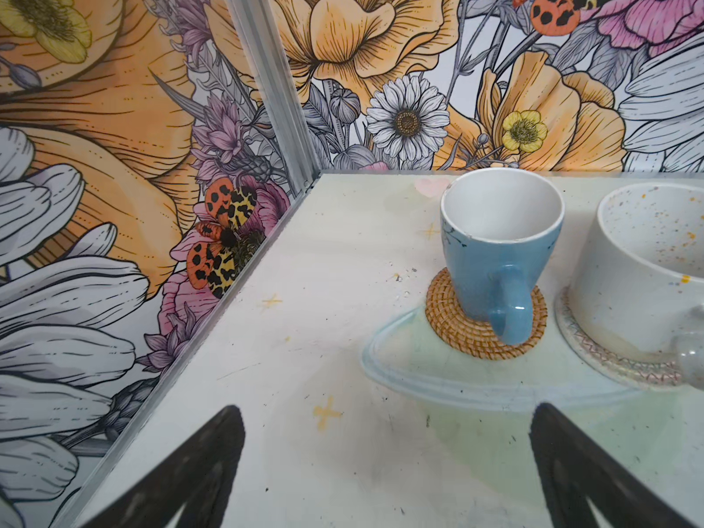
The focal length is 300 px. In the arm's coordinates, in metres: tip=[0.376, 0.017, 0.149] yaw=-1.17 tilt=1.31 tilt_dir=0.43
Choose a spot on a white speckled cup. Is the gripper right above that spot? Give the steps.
White speckled cup: pixel (677, 283)
Going straight down, the gripper lands at: (415, 516)
Error right in the picture ≈ 0.153 m
Error up in the picture ≈ 0.070 m
Picture right, in the arm's axes = (cos(yaw), sin(yaw)) = (cos(-1.17), sin(-1.17)) = (0.390, -0.921)
Picture up, in the arm's axes = (-sin(yaw), cos(yaw)) = (0.921, 0.390)
Move = error right × picture right + error up × picture up = 0.153 × (0.390, -0.921) + 0.070 × (0.921, 0.390) = (0.124, -0.114) m
Target = tip + move = (0.376, 0.017) + (0.124, -0.114) = (0.500, -0.097) m
Distance to move = √(0.124² + (-0.114)²) = 0.168 m
Lined up (within 0.02 m)? 0.168 ≥ 0.02, so no
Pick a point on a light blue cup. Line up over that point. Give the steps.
Light blue cup: pixel (497, 255)
Going straight down, the gripper lands at: (415, 516)
Error right in the picture ≈ 0.067 m
Error up in the picture ≈ 0.100 m
Picture right, in the arm's axes = (cos(yaw), sin(yaw)) = (cos(-1.17), sin(-1.17)) = (0.390, -0.921)
Picture up, in the arm's axes = (-sin(yaw), cos(yaw)) = (0.921, 0.390)
Move = error right × picture right + error up × picture up = 0.067 × (0.390, -0.921) + 0.100 × (0.921, 0.390) = (0.118, -0.023) m
Target = tip + move = (0.376, 0.017) + (0.118, -0.023) = (0.494, -0.006) m
Distance to move = √(0.118² + (-0.023)²) = 0.120 m
Lined up already (within 0.02 m)? 0.120 ≥ 0.02, so no
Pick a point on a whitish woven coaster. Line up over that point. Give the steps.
Whitish woven coaster: pixel (617, 365)
Going straight down, the gripper lands at: (415, 516)
Error right in the picture ≈ 0.159 m
Error up in the picture ≈ 0.076 m
Picture right, in the arm's axes = (cos(yaw), sin(yaw)) = (cos(-1.17), sin(-1.17)) = (0.390, -0.921)
Picture up, in the arm's axes = (-sin(yaw), cos(yaw)) = (0.921, 0.390)
Move = error right × picture right + error up × picture up = 0.159 × (0.390, -0.921) + 0.076 × (0.921, 0.390) = (0.132, -0.117) m
Target = tip + move = (0.376, 0.017) + (0.132, -0.117) = (0.508, -0.100) m
Distance to move = √(0.132² + (-0.117)²) = 0.176 m
Lined up already (within 0.02 m)? 0.176 ≥ 0.02, so no
